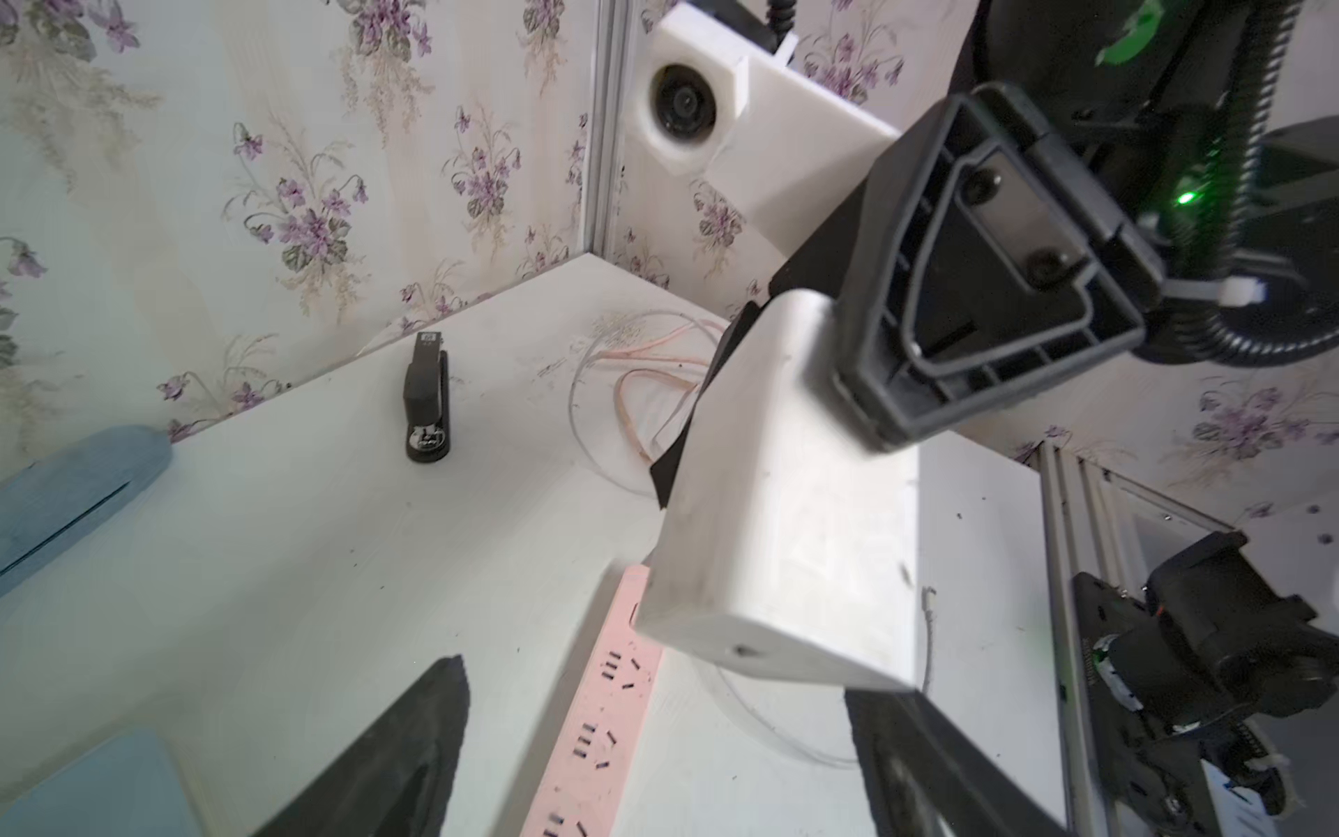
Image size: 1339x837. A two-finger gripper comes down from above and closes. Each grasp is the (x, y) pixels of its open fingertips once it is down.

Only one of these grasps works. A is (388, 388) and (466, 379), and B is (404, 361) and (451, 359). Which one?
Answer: A

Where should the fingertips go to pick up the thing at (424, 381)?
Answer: [[395, 393], [457, 384]]

